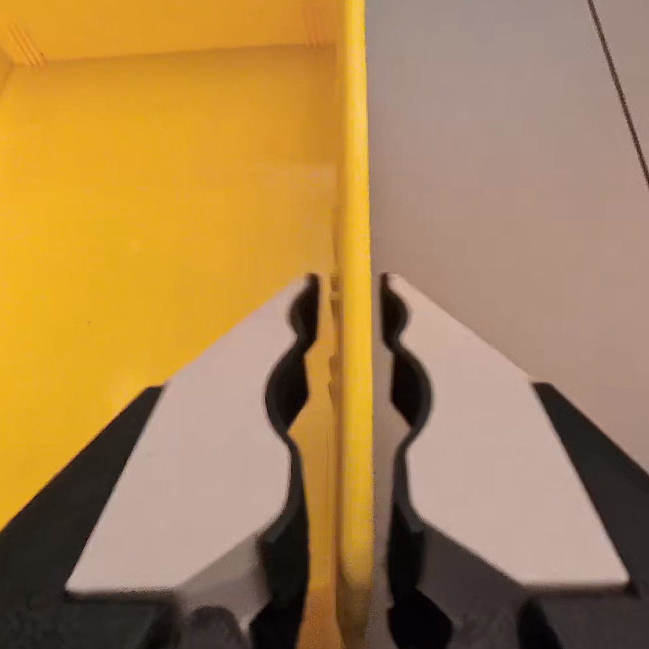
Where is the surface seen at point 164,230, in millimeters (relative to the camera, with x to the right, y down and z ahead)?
(-70, -42, 246)

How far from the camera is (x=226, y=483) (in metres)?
0.078

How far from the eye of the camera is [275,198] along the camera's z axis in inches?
9.73

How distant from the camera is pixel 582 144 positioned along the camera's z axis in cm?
24.4

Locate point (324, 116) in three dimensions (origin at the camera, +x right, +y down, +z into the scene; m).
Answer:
(0.001, -0.103, 0.266)

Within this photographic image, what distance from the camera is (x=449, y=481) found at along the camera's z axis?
0.076 meters

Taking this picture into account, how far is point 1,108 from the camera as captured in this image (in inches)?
11.59

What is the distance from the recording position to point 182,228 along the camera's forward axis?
24.5 cm

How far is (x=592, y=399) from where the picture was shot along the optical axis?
0.627 feet

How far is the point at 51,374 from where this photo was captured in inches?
8.60

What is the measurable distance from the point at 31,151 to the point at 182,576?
0.273 m

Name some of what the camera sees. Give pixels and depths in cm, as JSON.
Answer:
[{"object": "empty yellow drawer", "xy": [131, 238], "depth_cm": 24.6}]
